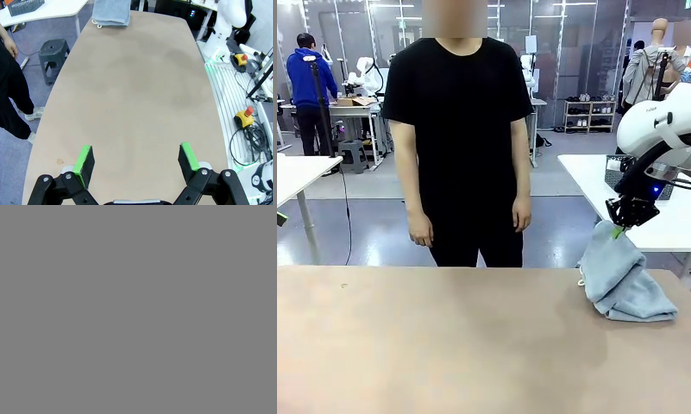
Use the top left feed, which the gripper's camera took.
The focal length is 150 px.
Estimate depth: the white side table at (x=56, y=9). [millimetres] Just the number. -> 872
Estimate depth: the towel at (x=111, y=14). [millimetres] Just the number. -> 655
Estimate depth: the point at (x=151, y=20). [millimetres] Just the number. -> 816
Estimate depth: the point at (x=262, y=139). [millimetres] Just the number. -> 601
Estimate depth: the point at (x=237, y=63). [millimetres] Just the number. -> 914
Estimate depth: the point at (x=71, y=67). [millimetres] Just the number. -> 553
